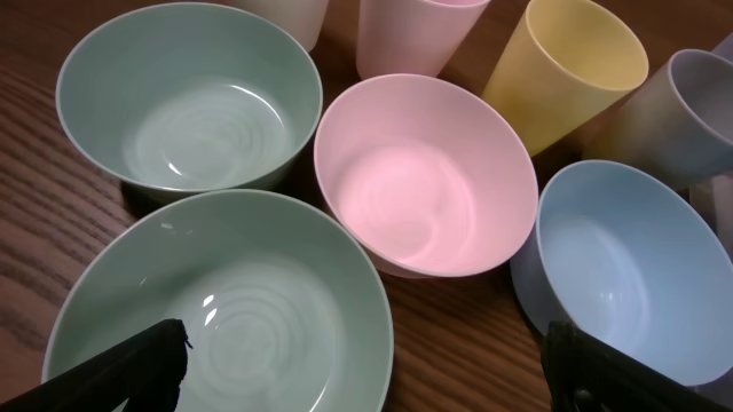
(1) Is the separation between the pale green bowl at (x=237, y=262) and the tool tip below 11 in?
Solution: Yes.
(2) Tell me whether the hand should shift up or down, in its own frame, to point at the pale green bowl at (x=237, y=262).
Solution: Down.
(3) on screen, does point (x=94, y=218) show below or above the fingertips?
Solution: Above.
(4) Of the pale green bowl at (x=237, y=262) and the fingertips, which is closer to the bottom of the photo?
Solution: The fingertips.
